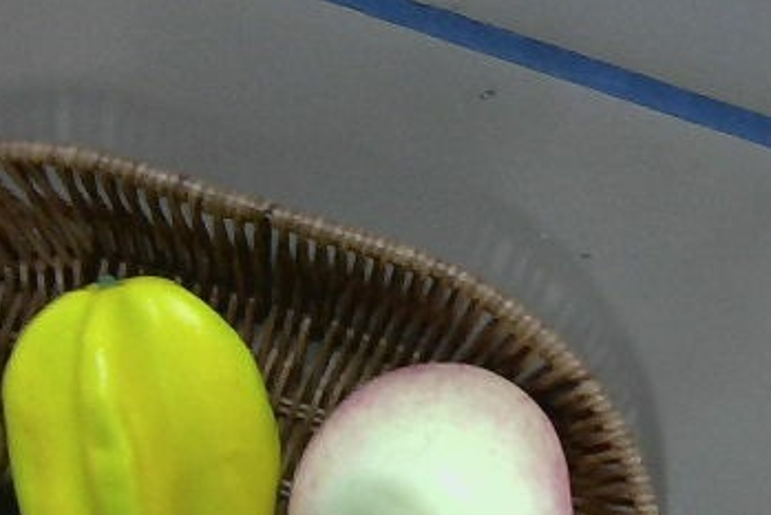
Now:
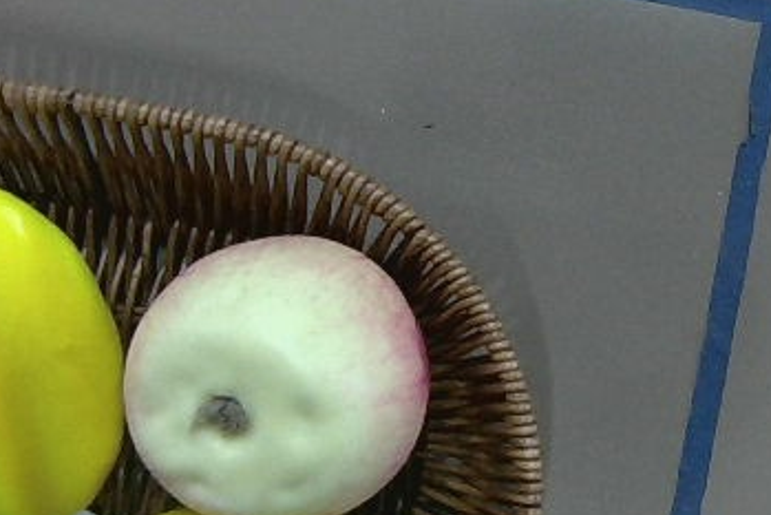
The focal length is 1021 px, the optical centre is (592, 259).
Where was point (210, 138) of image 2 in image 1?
[395, 264]
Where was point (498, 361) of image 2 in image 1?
[641, 512]
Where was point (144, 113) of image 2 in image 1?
[337, 236]
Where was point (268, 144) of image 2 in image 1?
[452, 280]
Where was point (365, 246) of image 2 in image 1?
[521, 376]
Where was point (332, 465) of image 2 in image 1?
out of view
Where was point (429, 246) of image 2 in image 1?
[592, 396]
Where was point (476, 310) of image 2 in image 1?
[628, 462]
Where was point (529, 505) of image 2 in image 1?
out of view
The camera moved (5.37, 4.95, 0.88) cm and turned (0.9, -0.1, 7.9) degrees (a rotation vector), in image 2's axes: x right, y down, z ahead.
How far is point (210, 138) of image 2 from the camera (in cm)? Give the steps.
In image 1: (395, 264)
Lens distortion: small
Without the rotation = (395, 264) rotated by (-0.9, 0.1, -7.9) degrees = (400, 307)
Shift in x = 400 − 210 = 190 px
Pixels from centre = 400 − 592 = -192 px
Depth = (focal length × move right − pixels from centre × move ahead) ÷ shift = (1021 × 5.37 − (-192) × 0.88) ÷ 190 = (5482.77 − (-168.96)) ÷ 190 = 5651.73 ÷ 190 = 29.7 cm
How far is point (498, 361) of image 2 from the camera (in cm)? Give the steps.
In image 1: (641, 512)
Lens distortion: small
Without the rotation = (641, 512) rotated by (-0.9, 0.1, -7.9) degrees = (679, 520)
Shift in x = 679 − 498 = 181 px
Pixels from centre = 679 − 592 = 87 px
Depth = (focal length × move right − pixels from centre × move ahead) ÷ shift = (1021 × 5.37 − 87 × 0.88) ÷ 181 = (5482.77 − 76.56) ÷ 181 = 5406.21 ÷ 181 = 29.9 cm
